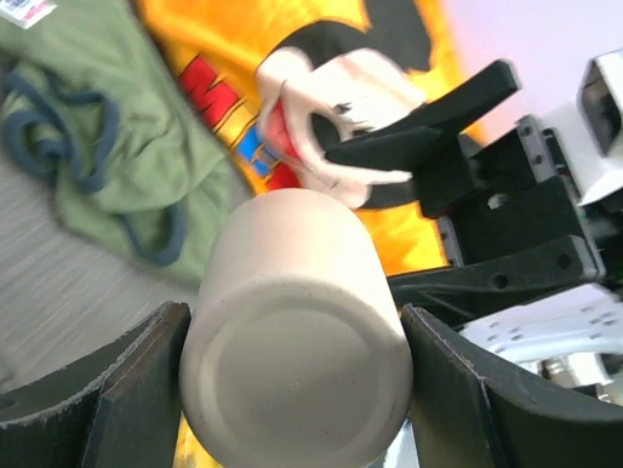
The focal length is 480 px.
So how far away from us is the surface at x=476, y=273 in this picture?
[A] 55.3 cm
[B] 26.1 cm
B
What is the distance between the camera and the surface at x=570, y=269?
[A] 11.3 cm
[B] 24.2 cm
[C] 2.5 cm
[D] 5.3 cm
B
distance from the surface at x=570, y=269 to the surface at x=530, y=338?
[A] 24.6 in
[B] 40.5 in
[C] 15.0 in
C
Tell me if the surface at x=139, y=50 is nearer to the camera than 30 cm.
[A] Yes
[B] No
B
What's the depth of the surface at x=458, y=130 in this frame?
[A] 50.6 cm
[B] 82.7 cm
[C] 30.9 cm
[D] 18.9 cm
C
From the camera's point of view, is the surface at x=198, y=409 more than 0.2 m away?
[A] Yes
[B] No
B
